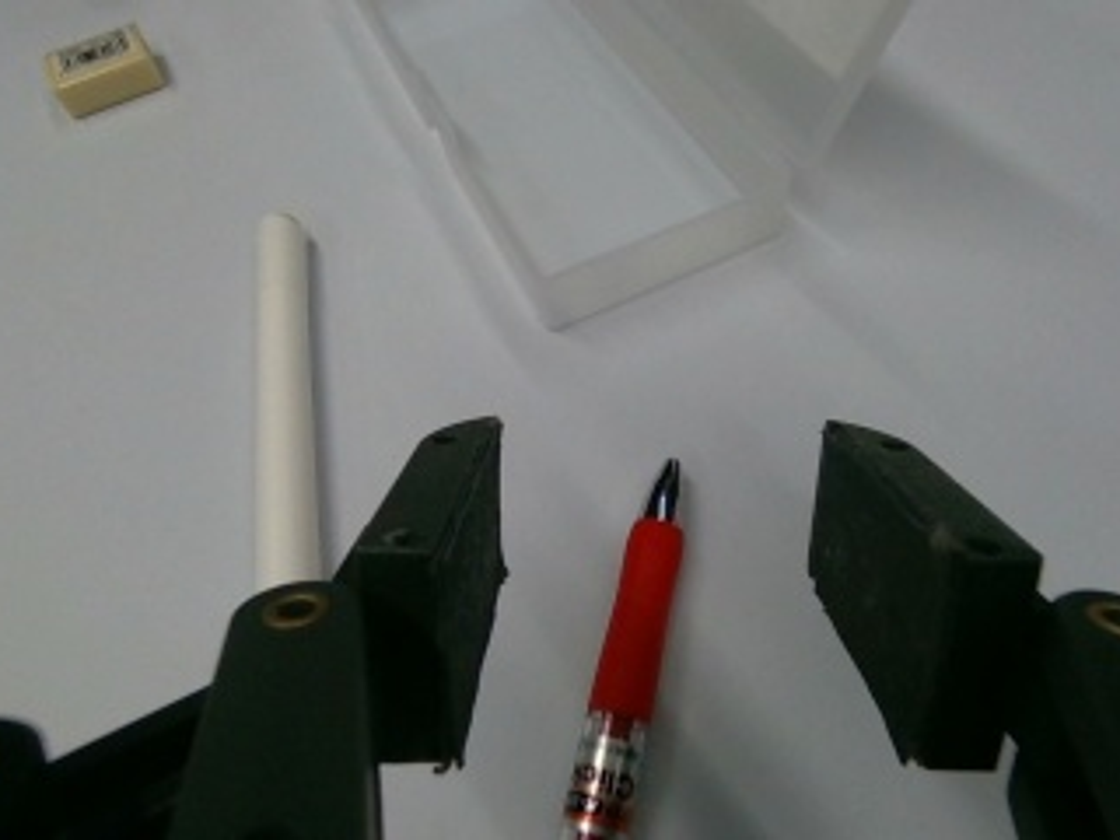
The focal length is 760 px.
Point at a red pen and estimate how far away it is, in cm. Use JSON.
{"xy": [624, 694], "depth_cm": 13.8}
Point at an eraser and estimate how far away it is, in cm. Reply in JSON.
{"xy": [103, 71], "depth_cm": 25.2}
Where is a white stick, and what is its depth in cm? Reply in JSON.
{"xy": [288, 544], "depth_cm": 16.1}
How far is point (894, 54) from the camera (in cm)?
23.9
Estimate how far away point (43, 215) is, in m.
0.235
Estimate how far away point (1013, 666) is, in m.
0.070
